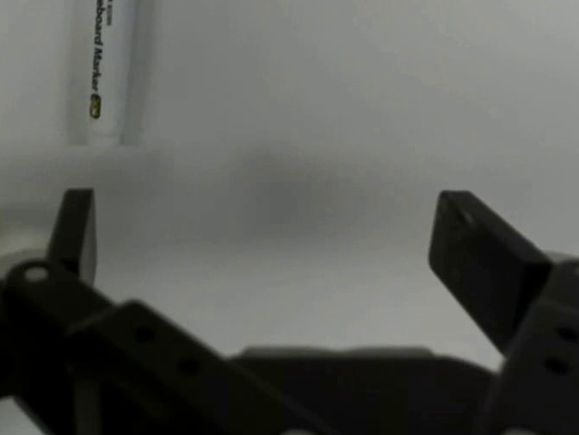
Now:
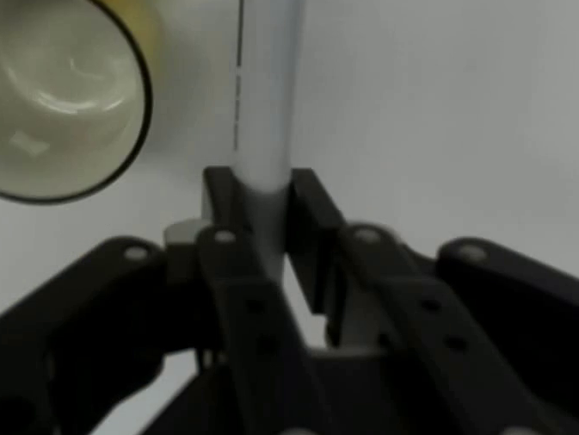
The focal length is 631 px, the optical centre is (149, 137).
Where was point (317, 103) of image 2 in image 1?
hidden
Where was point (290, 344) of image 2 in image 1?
on the gripper
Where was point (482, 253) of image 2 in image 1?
on the gripper
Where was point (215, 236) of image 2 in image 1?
on the gripper
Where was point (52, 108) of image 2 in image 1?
out of view
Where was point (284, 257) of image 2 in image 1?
on the gripper
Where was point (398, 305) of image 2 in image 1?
on the gripper
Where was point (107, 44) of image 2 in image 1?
out of view
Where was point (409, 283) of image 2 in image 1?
on the gripper
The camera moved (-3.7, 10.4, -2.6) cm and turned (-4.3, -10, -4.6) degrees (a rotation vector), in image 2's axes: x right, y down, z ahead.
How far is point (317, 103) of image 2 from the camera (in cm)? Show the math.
Same point in image 1: hidden, so can't triangulate
Depth by eye ≈ 31.7 cm
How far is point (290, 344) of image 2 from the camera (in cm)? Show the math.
Same point in image 1: it moves with the camera, so can't triangulate
Depth by eye ≈ 8.9 cm
